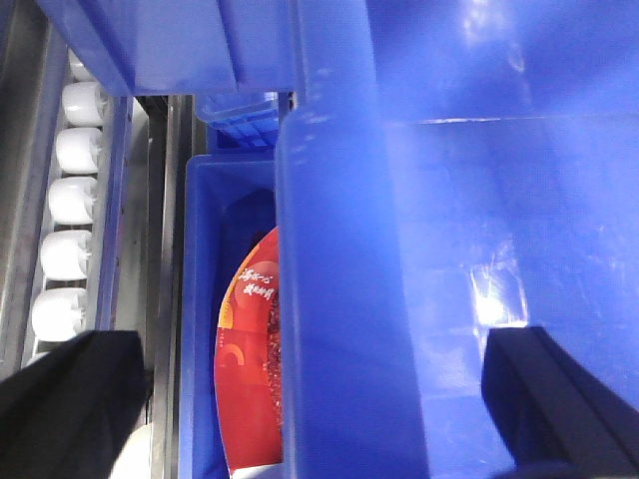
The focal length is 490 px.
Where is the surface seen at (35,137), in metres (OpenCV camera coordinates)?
(-0.193, -0.057, 0.359)

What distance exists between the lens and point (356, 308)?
0.10m

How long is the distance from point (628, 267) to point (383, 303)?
0.24 metres

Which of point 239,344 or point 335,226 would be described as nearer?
point 335,226

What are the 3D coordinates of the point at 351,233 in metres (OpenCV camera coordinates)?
(0.009, 0.003, 0.100)

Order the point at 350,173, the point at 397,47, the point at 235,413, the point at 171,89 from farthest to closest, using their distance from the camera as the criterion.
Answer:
the point at 235,413
the point at 171,89
the point at 397,47
the point at 350,173

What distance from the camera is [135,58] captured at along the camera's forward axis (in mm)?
300

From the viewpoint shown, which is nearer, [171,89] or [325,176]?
[325,176]

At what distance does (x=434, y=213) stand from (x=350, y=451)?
0.21m

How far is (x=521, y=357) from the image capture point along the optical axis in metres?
0.10

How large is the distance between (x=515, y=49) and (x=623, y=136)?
4.04 inches

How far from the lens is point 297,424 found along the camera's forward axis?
90 millimetres

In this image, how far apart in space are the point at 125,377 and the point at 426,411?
0.640 ft

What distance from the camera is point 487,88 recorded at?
28.1 cm

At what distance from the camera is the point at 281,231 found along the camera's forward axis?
0.11m

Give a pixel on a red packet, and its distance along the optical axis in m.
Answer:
(251,349), 0.683 m

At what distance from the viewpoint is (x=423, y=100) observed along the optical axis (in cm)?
28.7

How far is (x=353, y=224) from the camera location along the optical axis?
0.332 ft
